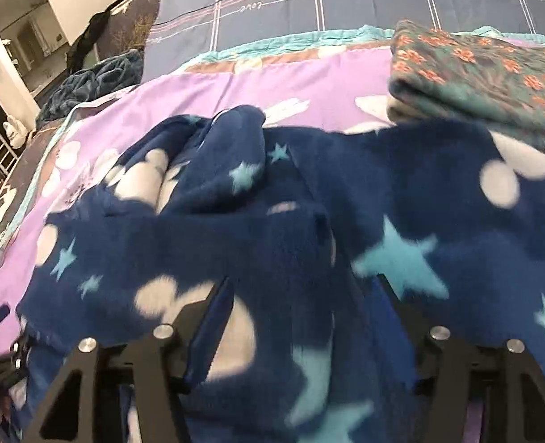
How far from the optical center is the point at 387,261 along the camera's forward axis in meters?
0.129

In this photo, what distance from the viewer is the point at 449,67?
0.444ft

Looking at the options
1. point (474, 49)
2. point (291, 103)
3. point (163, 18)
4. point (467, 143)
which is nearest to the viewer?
point (467, 143)

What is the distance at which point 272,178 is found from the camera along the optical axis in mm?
204

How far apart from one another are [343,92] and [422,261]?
28.0 cm

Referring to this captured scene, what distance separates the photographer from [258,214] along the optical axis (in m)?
0.178

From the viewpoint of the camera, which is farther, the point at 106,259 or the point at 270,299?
the point at 106,259

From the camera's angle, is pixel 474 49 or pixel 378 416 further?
pixel 474 49

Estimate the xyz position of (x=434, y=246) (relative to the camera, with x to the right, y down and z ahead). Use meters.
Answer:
(0.083, 0.014, 0.123)

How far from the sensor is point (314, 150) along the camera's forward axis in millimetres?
199

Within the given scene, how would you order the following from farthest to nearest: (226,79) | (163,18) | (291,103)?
(163,18), (226,79), (291,103)

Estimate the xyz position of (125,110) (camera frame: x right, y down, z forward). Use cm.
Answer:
(-36.0, -25.9, 55.3)

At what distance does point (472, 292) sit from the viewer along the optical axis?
9.9cm

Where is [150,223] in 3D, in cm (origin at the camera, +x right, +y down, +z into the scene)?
(-9.5, 0.2, 19.7)

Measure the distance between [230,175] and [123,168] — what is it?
15.4cm

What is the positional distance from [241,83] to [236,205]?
0.447 metres

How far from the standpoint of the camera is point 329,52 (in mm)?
510

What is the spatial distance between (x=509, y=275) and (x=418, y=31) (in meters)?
0.206

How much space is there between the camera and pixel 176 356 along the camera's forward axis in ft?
0.229

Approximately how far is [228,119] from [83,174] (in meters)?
0.420

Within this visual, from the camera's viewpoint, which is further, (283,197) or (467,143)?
(283,197)

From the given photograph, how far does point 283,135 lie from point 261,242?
10.5 centimetres

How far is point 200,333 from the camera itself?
3.14 inches
